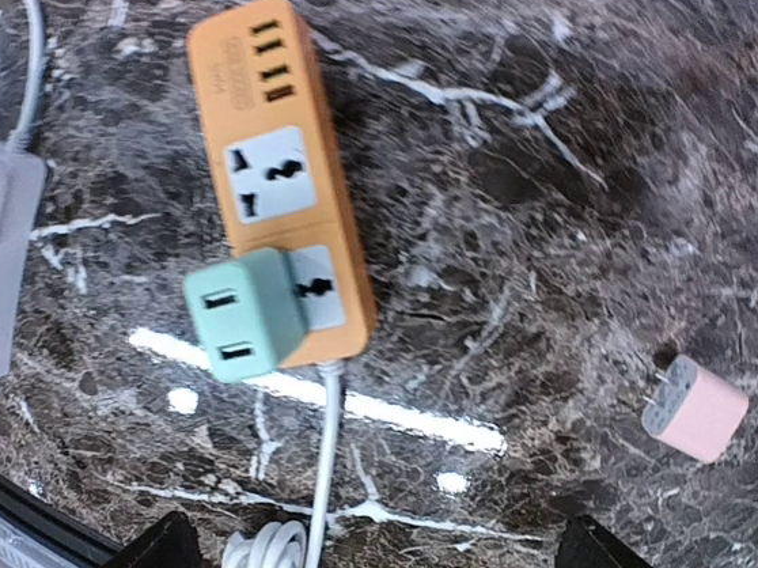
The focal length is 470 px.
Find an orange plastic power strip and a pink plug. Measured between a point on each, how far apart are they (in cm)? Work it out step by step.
Orange plastic power strip: pixel (257, 76), depth ~ 17.1 cm
Pink plug: pixel (694, 415), depth ~ 18.4 cm
Offset in the image plane ~ 24.8 cm
Depth offset = 18.4 - 17.1 = 1.3 cm
Straight-line distance = sqrt(offset in the image plane**2 + depth offset**2) = sqrt(24.8**2 + 1.3**2) = 24.8 cm
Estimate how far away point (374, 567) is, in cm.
25.2
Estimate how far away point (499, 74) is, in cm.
18.9
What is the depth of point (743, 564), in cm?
22.8
